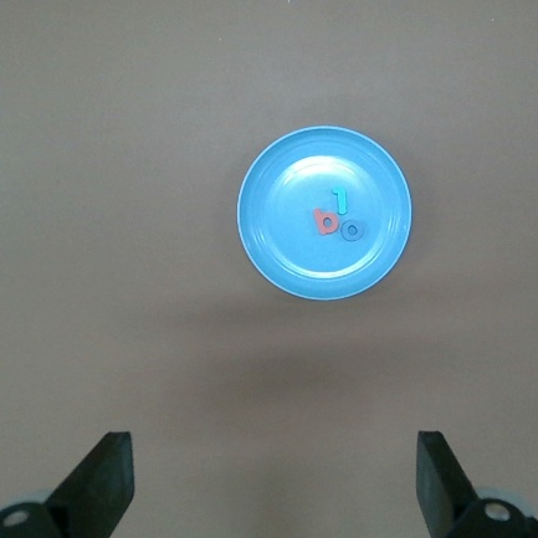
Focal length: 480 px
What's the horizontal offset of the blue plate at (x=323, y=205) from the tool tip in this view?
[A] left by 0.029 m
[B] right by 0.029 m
B
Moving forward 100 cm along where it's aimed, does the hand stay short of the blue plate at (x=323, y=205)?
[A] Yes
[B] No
B
